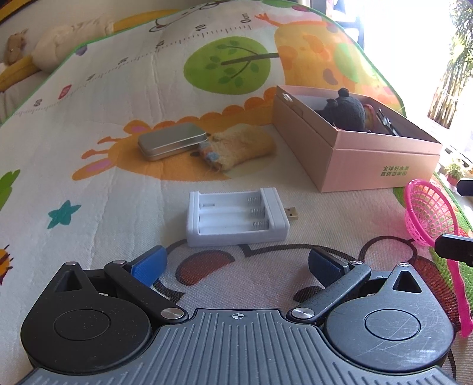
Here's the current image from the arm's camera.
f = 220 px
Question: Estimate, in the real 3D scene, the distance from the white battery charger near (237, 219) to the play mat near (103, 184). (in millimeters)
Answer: 167 millimeters

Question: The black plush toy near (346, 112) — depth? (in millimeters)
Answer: 273 millimeters

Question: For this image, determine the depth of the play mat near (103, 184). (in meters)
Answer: 0.224 meters

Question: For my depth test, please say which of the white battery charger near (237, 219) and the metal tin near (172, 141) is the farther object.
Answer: the metal tin

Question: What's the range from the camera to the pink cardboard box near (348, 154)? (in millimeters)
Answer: 188 millimeters

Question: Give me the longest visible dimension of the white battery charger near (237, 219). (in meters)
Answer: 0.076 meters

